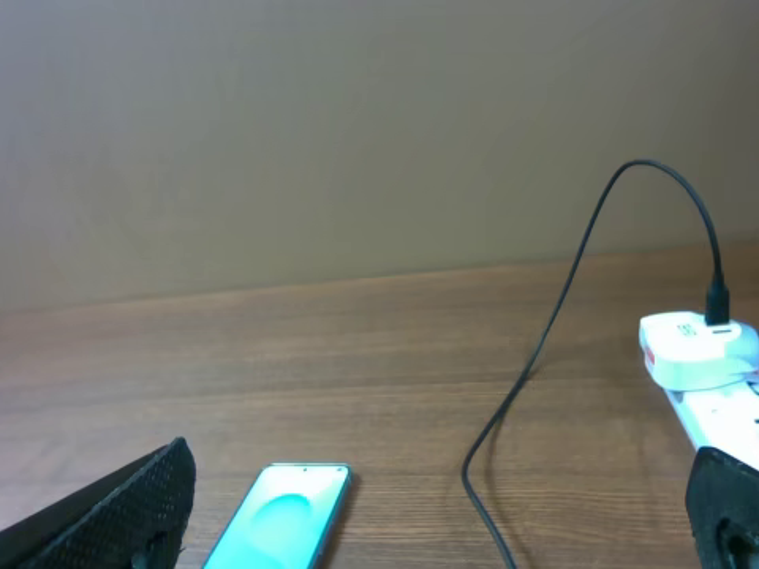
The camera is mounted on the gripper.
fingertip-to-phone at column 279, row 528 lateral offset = Left by 9.9 centimeters
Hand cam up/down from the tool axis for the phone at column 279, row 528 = Down
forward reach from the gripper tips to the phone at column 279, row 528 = 14.7 centimeters
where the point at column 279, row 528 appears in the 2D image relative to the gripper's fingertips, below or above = Below
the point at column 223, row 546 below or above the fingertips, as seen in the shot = Below
